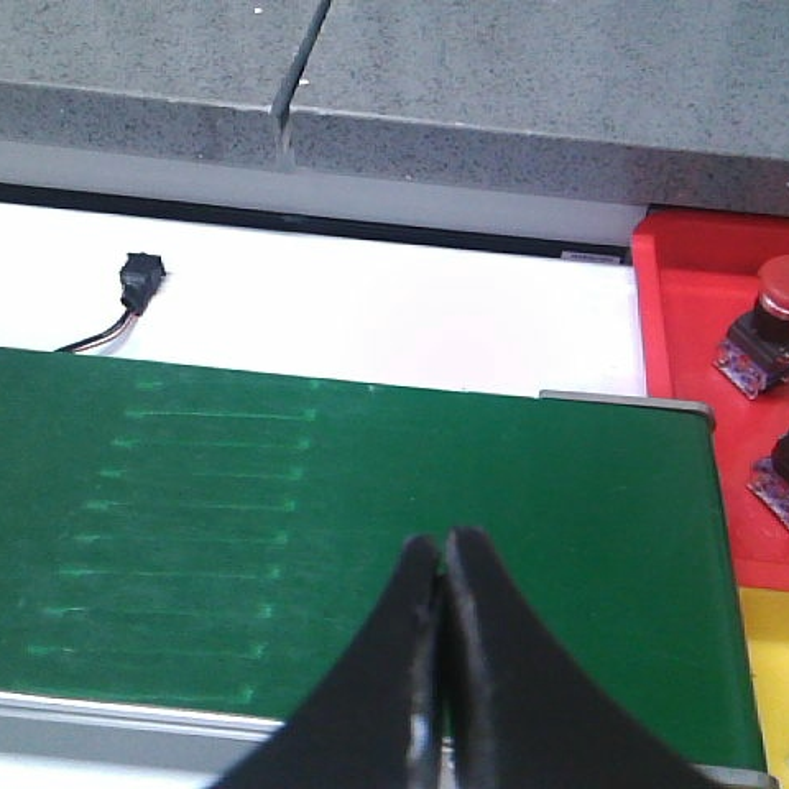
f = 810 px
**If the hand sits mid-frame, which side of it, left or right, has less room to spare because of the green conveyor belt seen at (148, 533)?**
left

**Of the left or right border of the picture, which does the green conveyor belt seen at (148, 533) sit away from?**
right

